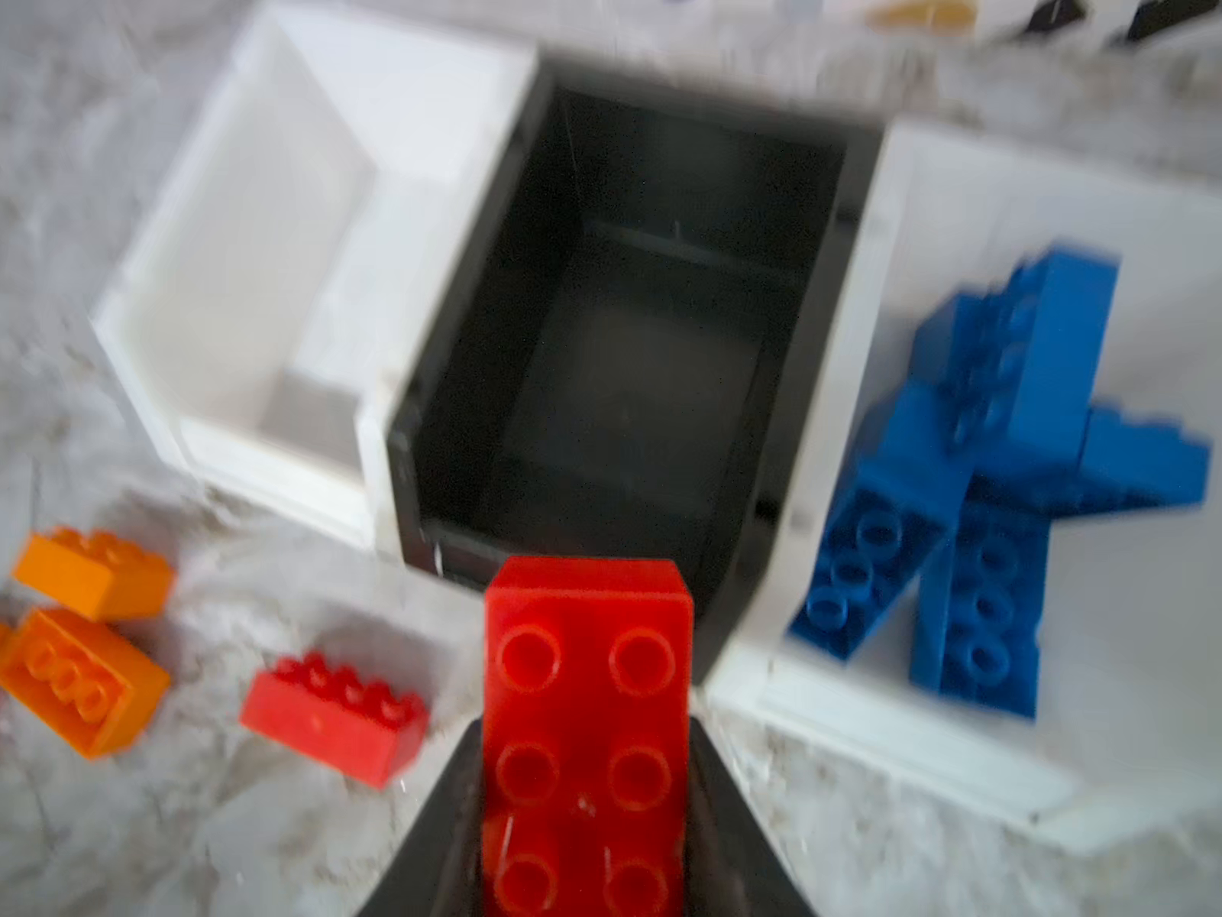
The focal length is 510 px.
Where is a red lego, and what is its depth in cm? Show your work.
Pixel: (588, 663)
Endpoints: (482, 736), (687, 740)
Size in the image = √((687 - 482)² + (740 - 736)²) = 205 px
Physical size ≈ 3.0 cm
Depth = focal length × physical size / size in the image = 510 × 3.0 / 205 = 7.5 cm
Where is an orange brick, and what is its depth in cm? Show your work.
Pixel: (84, 679)
Endpoints: (17, 628), (142, 728)
Size in the image = √((142 - 17)² + (728 - 628)²) = 160 px
Physical size ≈ 7.0 cm
Depth = focal length × physical size / size in the image = 510 × 7.0 / 160 = 22.3 cm
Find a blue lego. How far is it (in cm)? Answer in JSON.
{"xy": [980, 606], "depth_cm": 18.4}
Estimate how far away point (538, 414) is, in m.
0.233
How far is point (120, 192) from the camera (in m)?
0.298
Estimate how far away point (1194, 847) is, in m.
0.180
